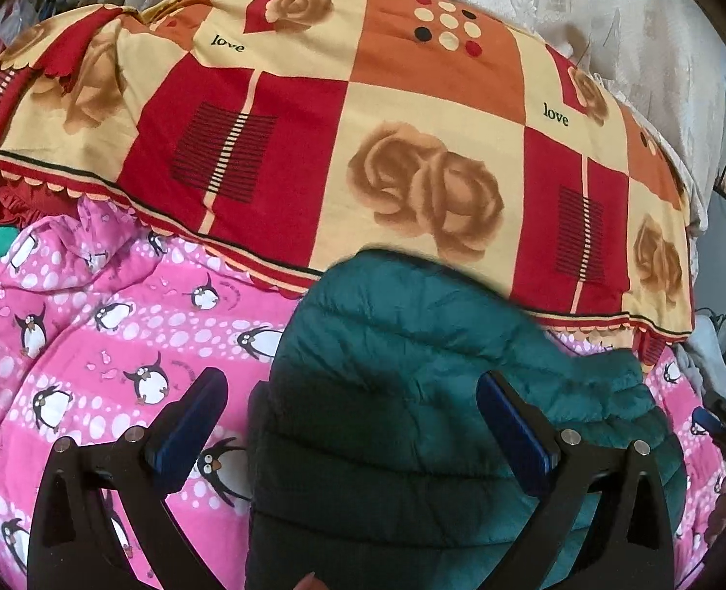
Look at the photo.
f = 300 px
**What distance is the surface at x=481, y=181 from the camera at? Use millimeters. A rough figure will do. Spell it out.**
Three hundred fifty-four millimetres

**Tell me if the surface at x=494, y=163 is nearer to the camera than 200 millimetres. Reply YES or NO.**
NO

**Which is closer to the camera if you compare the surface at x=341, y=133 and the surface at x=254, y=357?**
The surface at x=254, y=357

